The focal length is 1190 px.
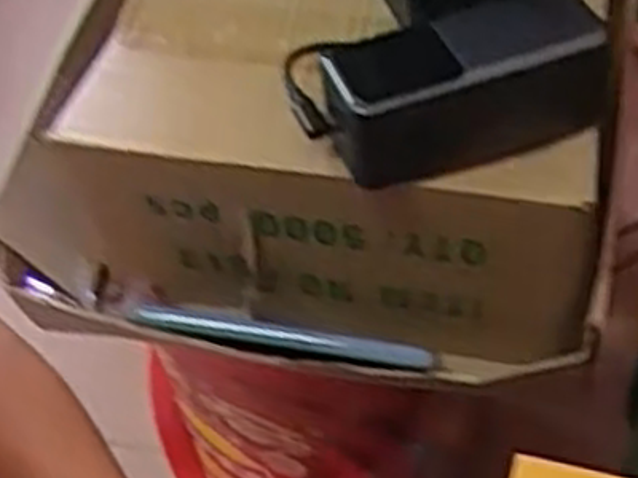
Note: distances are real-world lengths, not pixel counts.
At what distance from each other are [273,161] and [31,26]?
31.81 inches

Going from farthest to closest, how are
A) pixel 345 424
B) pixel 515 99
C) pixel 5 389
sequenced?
pixel 345 424
pixel 515 99
pixel 5 389

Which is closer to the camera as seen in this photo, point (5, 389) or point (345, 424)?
point (5, 389)

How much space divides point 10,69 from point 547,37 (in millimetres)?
897

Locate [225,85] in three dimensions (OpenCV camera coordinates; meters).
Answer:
(-0.045, -0.076, 0.594)

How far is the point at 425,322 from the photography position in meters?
0.633

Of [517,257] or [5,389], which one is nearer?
[5,389]

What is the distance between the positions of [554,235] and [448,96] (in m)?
0.090

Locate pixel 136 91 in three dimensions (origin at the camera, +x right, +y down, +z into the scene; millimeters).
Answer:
(-89, -72, 593)

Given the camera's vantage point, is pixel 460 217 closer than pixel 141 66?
Yes

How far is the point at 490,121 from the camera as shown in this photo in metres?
0.517

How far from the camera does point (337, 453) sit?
2.516 ft

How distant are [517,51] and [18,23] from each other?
88.3 cm

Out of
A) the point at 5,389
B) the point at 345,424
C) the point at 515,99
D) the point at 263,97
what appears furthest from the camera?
the point at 345,424

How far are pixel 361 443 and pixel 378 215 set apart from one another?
0.795 feet

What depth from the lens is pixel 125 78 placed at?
601mm

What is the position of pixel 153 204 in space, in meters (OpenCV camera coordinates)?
(-0.082, -0.017, 0.602)

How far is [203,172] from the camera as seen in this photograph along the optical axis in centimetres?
56.4

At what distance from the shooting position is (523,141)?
533 mm

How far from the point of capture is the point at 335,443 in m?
0.758

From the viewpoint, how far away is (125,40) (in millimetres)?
623

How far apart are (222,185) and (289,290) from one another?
0.309 ft

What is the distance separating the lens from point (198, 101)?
0.588 meters
